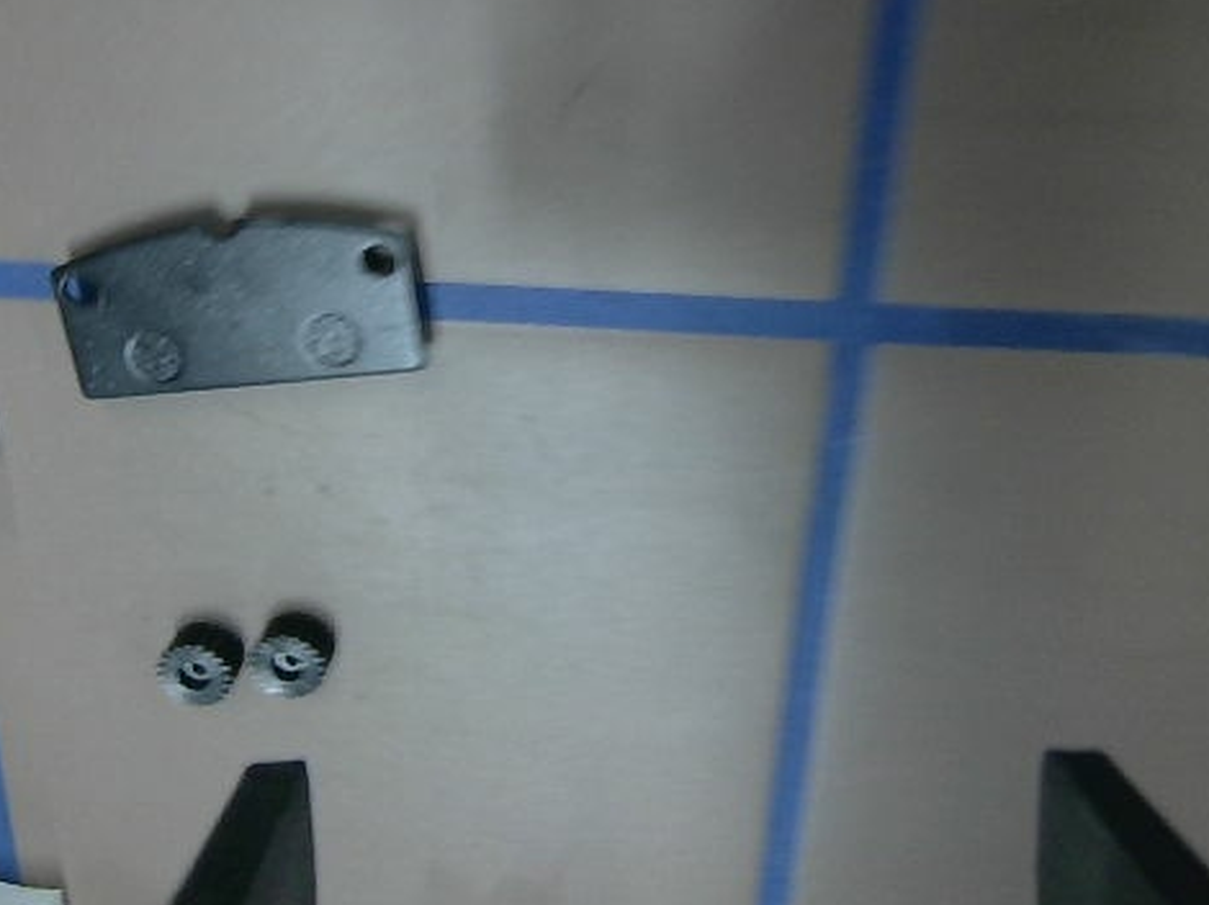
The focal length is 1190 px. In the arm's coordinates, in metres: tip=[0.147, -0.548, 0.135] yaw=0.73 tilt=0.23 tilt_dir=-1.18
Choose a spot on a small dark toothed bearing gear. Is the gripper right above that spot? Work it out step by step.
Small dark toothed bearing gear: pixel (199, 664)
Going straight down, the gripper lands at: (672, 392)
Gap right in the picture ~ -0.133 m
Gap up in the picture ~ -0.082 m
Picture right, in the arm's axes = (cos(yaw), sin(yaw)) = (cos(0.73), sin(0.73)) = (0.745, 0.667)
Picture up, in the arm's axes = (-sin(yaw), cos(yaw)) = (-0.667, 0.745)
Move = gap right * picture right + gap up * picture up = -0.133 * (0.745, 0.667) + (-0.082) * (-0.667, 0.745) = (-0.044, -0.150) m
Target = tip + move = (0.147, -0.548) + (-0.044, -0.150) = (0.103, -0.698) m
Distance to move = sqrt((-0.044)**2 + (-0.150)**2) = 0.156 m
Lined up (within 0.02 m)? 0.156 >= 0.02, so no
